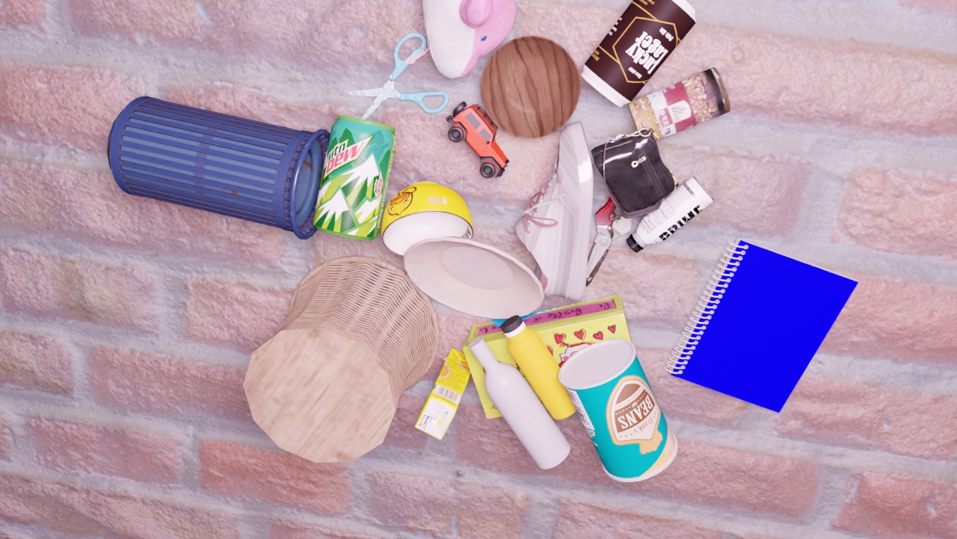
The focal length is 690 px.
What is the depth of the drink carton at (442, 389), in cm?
94.5
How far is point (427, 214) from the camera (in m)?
0.85
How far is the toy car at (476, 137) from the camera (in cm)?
85.7
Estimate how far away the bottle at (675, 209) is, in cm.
86.7
